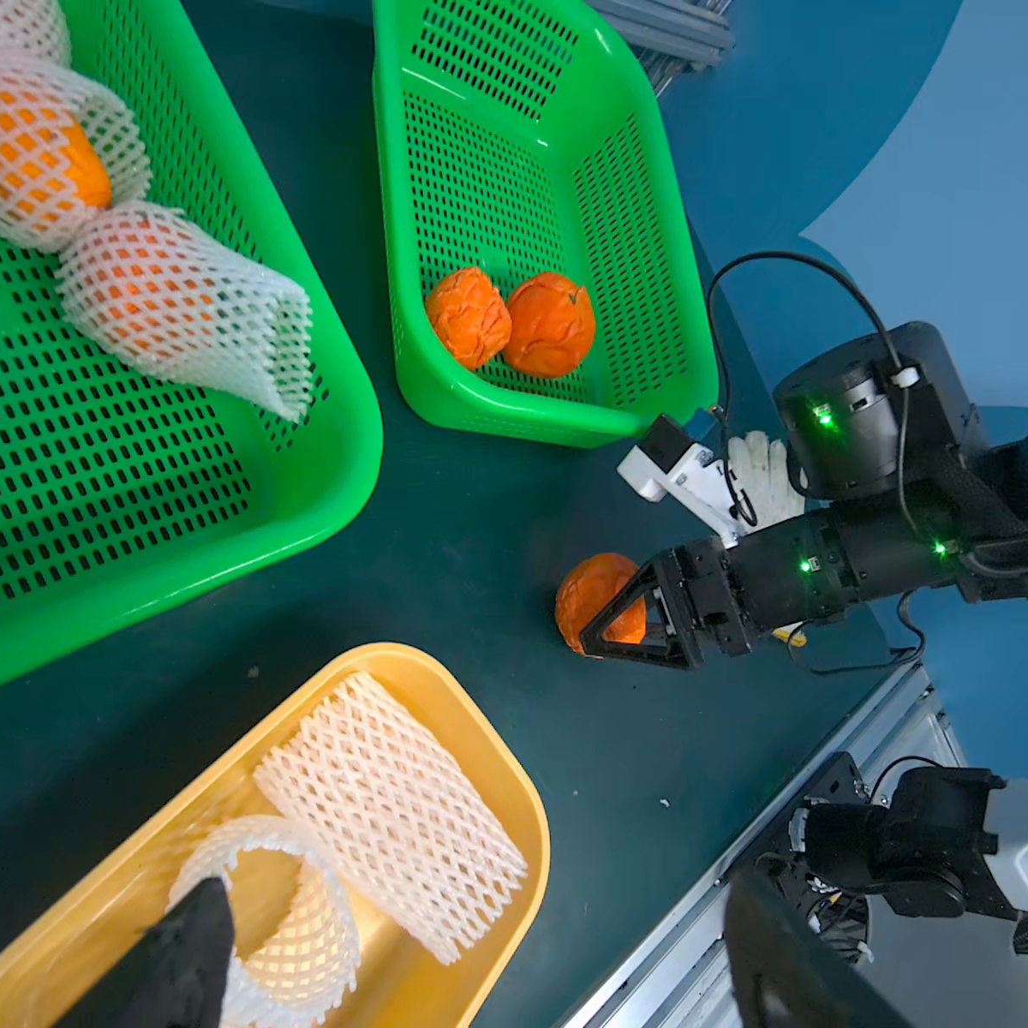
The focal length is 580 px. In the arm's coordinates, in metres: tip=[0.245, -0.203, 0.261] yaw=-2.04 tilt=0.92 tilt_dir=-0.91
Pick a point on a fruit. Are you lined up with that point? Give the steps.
Fruit: at (554, 323)
Spot straight below the gripper: (250, 802)
Gap right in the image ≈ 0.168 m
Gap up in the image ≈ 0.304 m
Image right, in the arm's axes = (cos(yaw), sin(yaw)) = (cos(-2.04), sin(-2.04)) = (-0.452, -0.892)
Image up, in the arm's axes = (-sin(yaw), cos(yaw)) = (0.892, -0.452)
Move = gap right · image right + gap up · image up = 0.168 · (-0.452, -0.892) + 0.304 · (0.892, -0.452) = (0.195, -0.287) m
Target = tip + move = (0.245, -0.203) + (0.195, -0.287) = (0.440, -0.490) m
Length of the move = √(0.195² + (-0.287)²) = 0.347 m
Lined up (within 0.02 m)? 0.347 ≥ 0.02, so no
